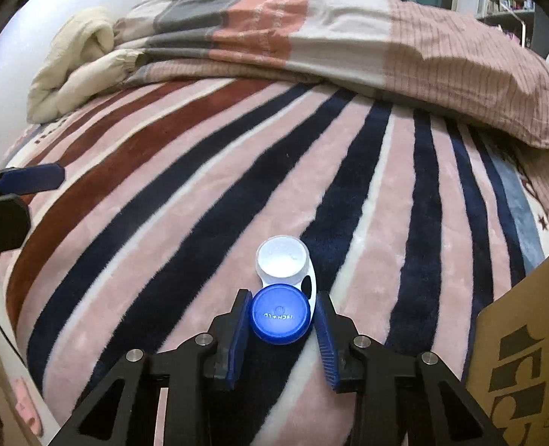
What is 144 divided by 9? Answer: 16
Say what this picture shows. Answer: A black gripper has its fingertips around a small blue and white object above a striped cloth.
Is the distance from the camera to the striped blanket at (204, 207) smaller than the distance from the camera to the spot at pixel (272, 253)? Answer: no
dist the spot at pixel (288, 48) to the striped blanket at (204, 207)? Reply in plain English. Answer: Approximately 0.334 meters.
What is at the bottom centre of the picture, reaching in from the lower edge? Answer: It is a black gripper with two fingers.
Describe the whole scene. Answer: A black two-fingered gripper reaches over a bed or similar soft surface covered in stripes of navy, pink, cream and brown. Between its fingertips is a small object with a round blue end and a round white end. More fabric is bunched up at the back, and parts of other objects show at the left and right edges.
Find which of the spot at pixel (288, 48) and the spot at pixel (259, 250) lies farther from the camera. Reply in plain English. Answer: The more distant is the spot at pixel (288, 48).
